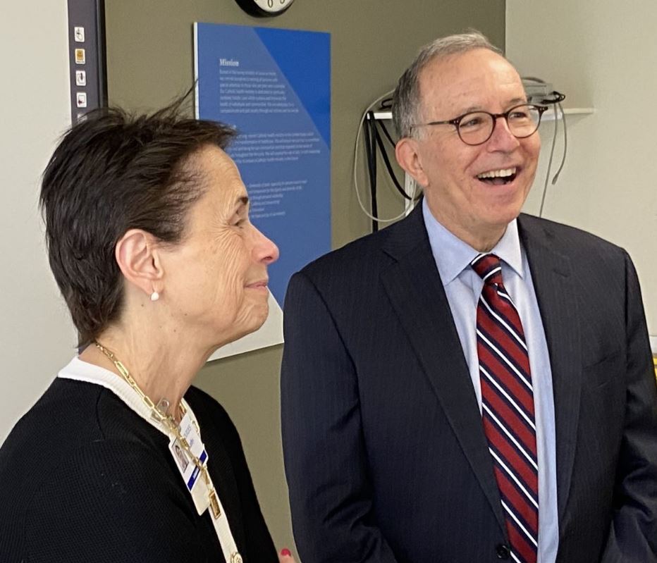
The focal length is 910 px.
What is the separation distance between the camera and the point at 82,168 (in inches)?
48.4

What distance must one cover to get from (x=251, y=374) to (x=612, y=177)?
1.61 metres

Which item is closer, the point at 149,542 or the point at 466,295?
the point at 149,542

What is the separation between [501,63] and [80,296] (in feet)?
3.08

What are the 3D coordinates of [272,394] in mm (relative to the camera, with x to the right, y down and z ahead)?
(-178, 360, 2895)

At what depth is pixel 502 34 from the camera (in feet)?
12.3

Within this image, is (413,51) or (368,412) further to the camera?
(413,51)

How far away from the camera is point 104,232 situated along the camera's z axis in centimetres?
123

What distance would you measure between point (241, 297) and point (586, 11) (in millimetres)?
2633

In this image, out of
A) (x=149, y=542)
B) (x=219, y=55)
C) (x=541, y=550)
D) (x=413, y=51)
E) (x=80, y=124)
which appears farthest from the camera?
(x=413, y=51)

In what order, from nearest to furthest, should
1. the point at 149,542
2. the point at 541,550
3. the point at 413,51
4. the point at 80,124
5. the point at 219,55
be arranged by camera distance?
the point at 149,542, the point at 80,124, the point at 541,550, the point at 219,55, the point at 413,51

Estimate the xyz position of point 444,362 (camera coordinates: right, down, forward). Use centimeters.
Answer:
(21, 15, 167)

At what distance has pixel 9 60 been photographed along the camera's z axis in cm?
191

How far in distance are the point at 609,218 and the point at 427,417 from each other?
2086 millimetres

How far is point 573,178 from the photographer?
11.7 ft

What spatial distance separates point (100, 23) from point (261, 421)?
1.32 metres

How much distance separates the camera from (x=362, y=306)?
1727 mm

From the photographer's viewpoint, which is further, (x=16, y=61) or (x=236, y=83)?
(x=236, y=83)

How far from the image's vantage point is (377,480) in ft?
5.55

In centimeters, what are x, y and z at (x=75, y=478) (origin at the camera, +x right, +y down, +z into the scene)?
(-30, 23, 107)

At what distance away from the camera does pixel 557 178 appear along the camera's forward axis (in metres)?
3.61

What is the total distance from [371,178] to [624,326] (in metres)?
1.51

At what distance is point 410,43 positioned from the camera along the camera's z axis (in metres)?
3.32
